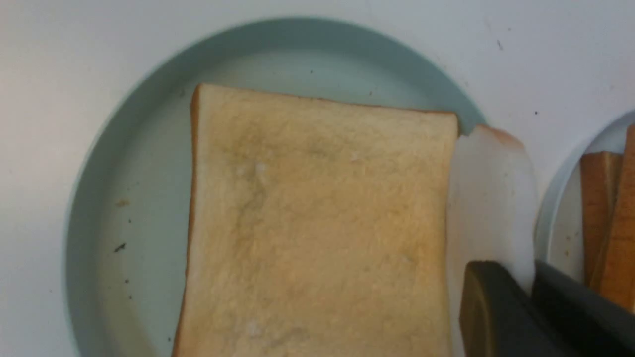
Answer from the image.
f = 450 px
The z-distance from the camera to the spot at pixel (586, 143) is 24.0 centimetres.
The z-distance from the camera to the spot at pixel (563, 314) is 8.7 centimetres.
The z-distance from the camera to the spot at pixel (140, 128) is 17.0 centimetres.
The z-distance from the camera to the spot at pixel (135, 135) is 17.0 centimetres.
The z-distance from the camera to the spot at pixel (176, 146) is 17.9 centimetres.
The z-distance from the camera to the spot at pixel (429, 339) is 17.1 centimetres.
